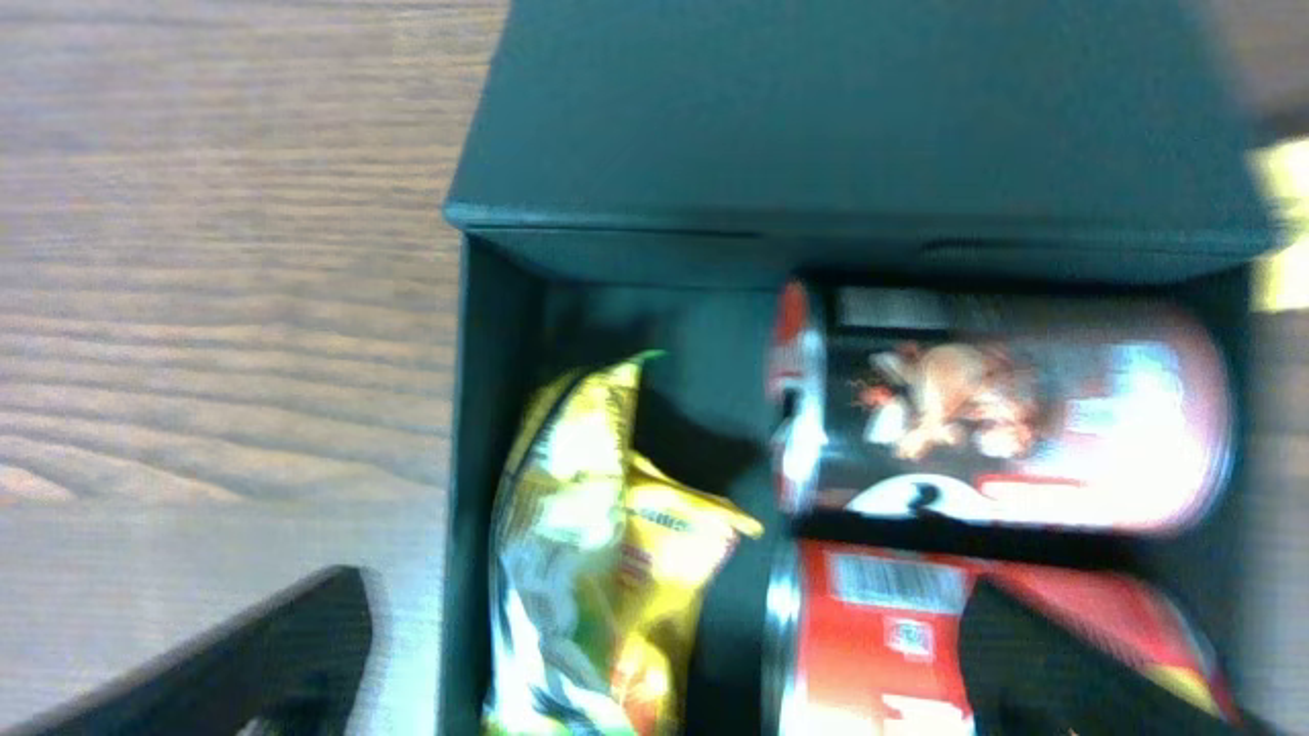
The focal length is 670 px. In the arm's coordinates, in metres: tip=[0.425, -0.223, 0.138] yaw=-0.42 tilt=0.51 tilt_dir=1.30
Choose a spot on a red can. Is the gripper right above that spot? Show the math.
Red can: pixel (866, 604)
Where the gripper would land: (687, 497)
Gap right in the picture: about 0.046 m
Gap up in the picture: about -0.020 m
Picture right, in the arm's axes = (cos(yaw), sin(yaw)) = (cos(-0.42), sin(-0.42)) = (0.913, -0.408)
Picture up, in the arm's axes = (-sin(yaw), cos(yaw)) = (0.408, 0.913)
Move = gap right * picture right + gap up * picture up = 0.046 * (0.913, -0.408) + (-0.020) * (0.408, 0.913) = (0.034, -0.037) m
Goal = tip + move = (0.425, -0.223) + (0.034, -0.037) = (0.459, -0.260) m
Distance to move = sqrt(0.034^2 + (-0.037)^2) = 0.050 m
Lined up (within 0.02 m)? 0.050 >= 0.02, so no
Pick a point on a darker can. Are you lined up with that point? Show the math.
Darker can: pixel (984, 407)
Where the gripper would land: (687, 497)
Gap right in the picture: about 0.073 m
Gap up in the picture: about 0.028 m
Picture right, in the arm's axes = (cos(yaw), sin(yaw)) = (cos(-0.42), sin(-0.42)) = (0.913, -0.408)
Picture up, in the arm's axes = (-sin(yaw), cos(yaw)) = (0.408, 0.913)
Move = gap right * picture right + gap up * picture up = 0.073 * (0.913, -0.408) + 0.028 * (0.408, 0.913) = (0.078, -0.004) m
Goal = tip + move = (0.425, -0.223) + (0.078, -0.004) = (0.503, -0.227) m
Distance to move = sqrt(0.078^2 + (-0.004)^2) = 0.078 m
Lined up (within 0.02 m)? 0.078 >= 0.02, so no
